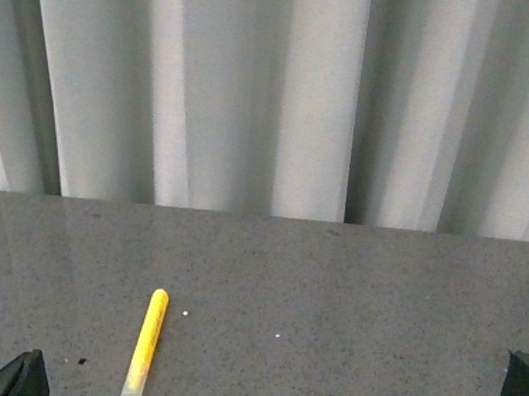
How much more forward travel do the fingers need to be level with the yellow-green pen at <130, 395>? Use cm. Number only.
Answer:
23.5
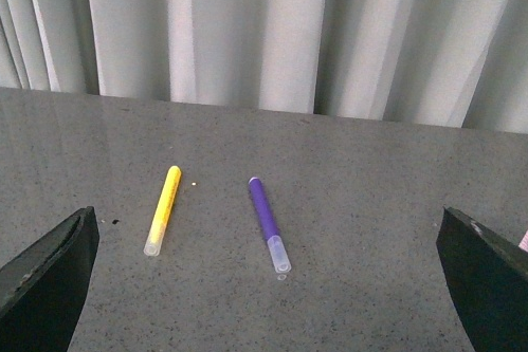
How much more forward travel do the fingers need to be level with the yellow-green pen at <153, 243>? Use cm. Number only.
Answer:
23.1
